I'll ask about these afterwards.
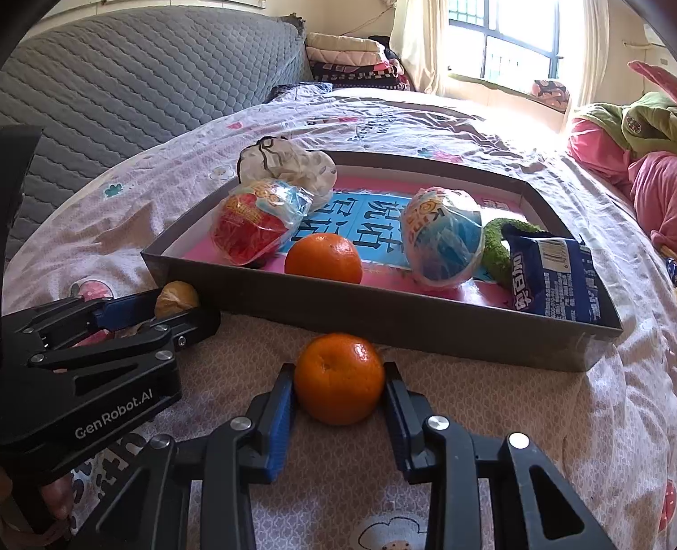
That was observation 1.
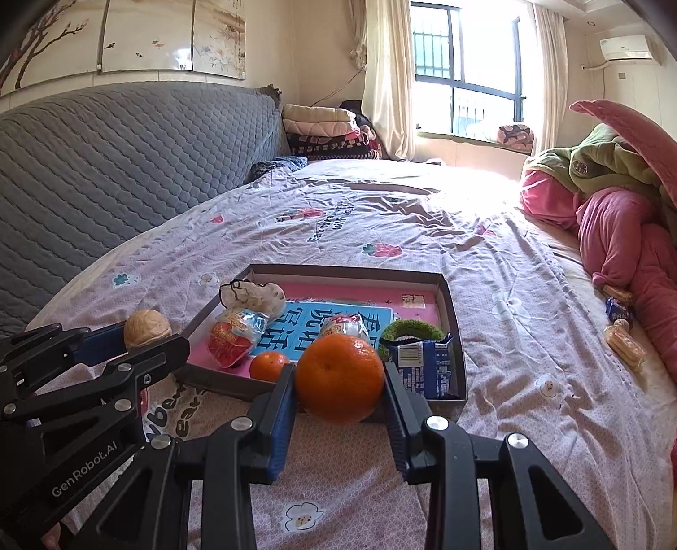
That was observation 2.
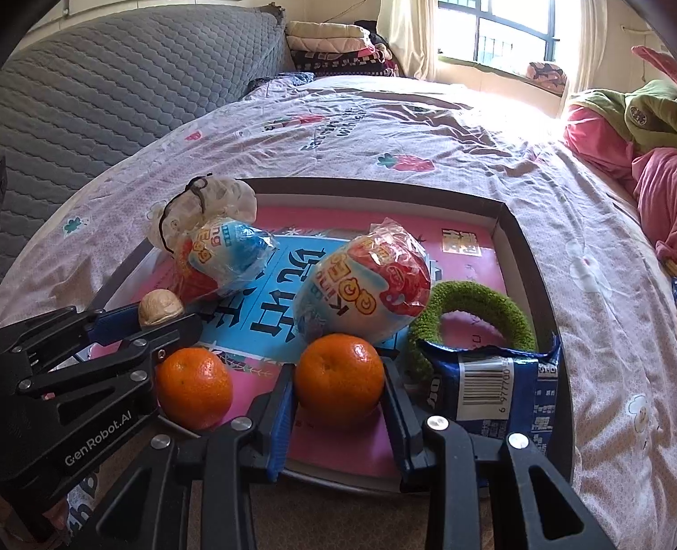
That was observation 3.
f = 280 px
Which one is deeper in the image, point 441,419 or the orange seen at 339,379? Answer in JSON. {"estimate": "orange seen at 339,379"}
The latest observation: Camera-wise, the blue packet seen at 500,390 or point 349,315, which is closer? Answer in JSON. {"estimate": "blue packet seen at 500,390"}
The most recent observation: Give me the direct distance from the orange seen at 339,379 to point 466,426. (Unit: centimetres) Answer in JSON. {"estimate_cm": 5.0}
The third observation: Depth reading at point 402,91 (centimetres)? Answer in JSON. {"estimate_cm": 82.9}
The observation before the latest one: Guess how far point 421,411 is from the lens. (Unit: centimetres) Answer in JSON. {"estimate_cm": 7.8}
